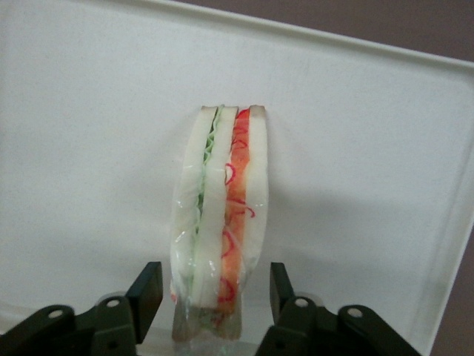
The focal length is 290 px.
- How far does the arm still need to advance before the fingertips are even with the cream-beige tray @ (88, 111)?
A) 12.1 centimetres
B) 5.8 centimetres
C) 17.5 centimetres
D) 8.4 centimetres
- B
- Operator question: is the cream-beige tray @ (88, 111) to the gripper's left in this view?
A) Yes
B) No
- A
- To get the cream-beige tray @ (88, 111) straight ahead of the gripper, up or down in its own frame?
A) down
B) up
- B
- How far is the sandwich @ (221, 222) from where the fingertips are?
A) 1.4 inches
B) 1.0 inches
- A
